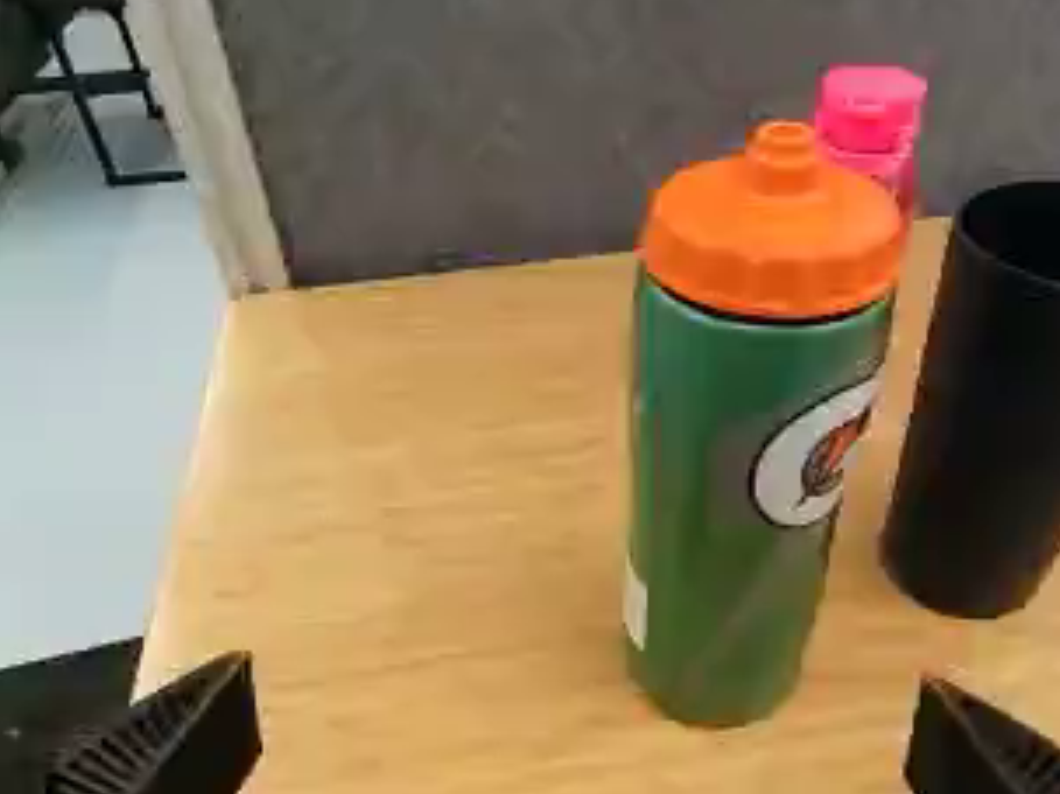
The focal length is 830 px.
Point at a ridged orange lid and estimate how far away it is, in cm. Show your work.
Pixel: (778, 229)
Edge pixels: (645, 220), (904, 220)
Apparent size = 904 - 645 = 259 px
True size: about 6.6 cm
Distance from the camera = focal length * true size / apparent size = 830 * 6.6 / 259 = 21.2 cm
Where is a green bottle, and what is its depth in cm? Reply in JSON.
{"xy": [725, 522], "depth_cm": 25.6}
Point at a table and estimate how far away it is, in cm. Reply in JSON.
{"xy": [477, 449], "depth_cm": 46.8}
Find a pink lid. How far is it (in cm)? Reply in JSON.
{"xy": [876, 117], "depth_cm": 38.1}
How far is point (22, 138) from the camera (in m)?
2.918
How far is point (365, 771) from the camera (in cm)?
32.6
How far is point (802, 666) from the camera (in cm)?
33.6
